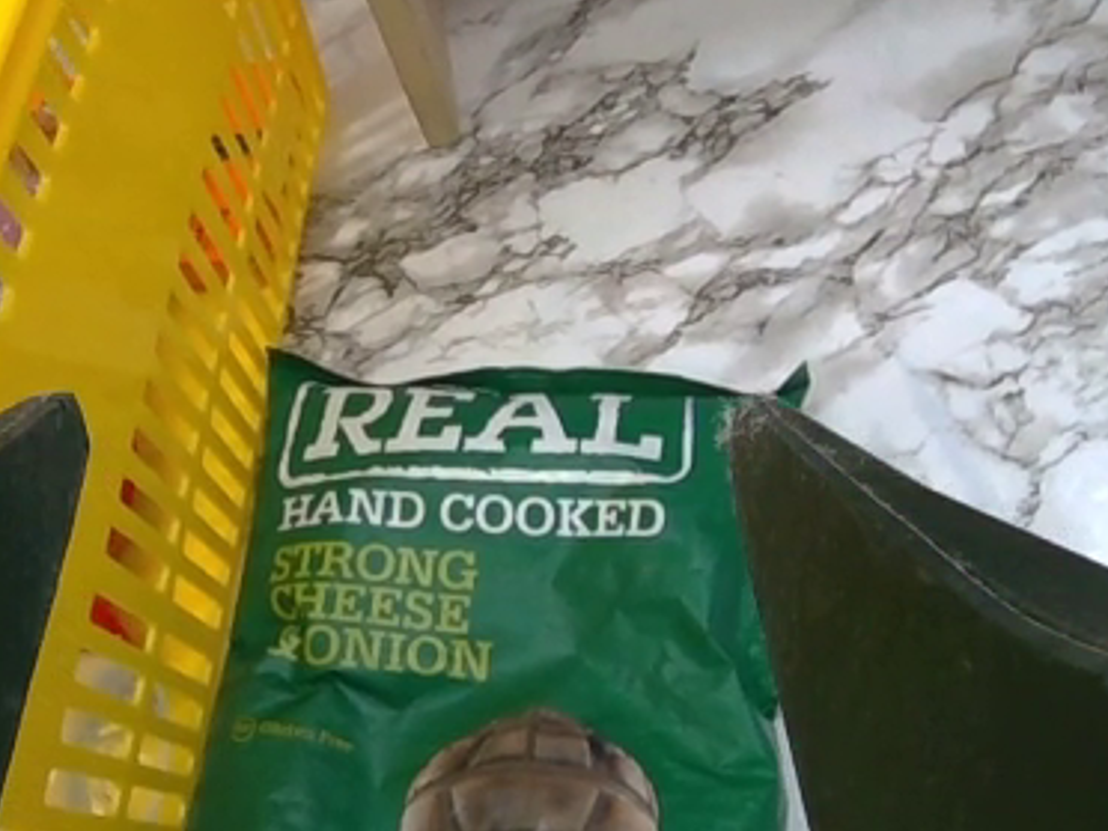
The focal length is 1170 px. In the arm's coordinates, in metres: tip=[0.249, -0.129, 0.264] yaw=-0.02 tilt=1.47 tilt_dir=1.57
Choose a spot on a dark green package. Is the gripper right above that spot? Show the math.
Dark green package: pixel (492, 749)
Where the gripper would land: (603, 760)
Error right in the picture ≈ -0.030 m
Error up in the picture ≈ 0.005 m
Picture right, in the arm's axes = (cos(yaw), sin(yaw)) = (cos(-0.02), sin(-0.02)) = (1.000, -0.020)
Picture up, in the arm's axes = (-sin(yaw), cos(yaw)) = (0.020, 1.000)
Move = error right * picture right + error up * picture up = -0.030 * (1.000, -0.020) + 0.005 * (0.020, 1.000) = (-0.030, 0.006) m
Goal = tip + move = (0.249, -0.129) + (-0.030, 0.006) = (0.219, -0.123) m
Length of the move = sqrt((-0.030)^2 + 0.006^2) = 0.031 m
Lined up (within 0.02 m)? 0.031 >= 0.02, so no
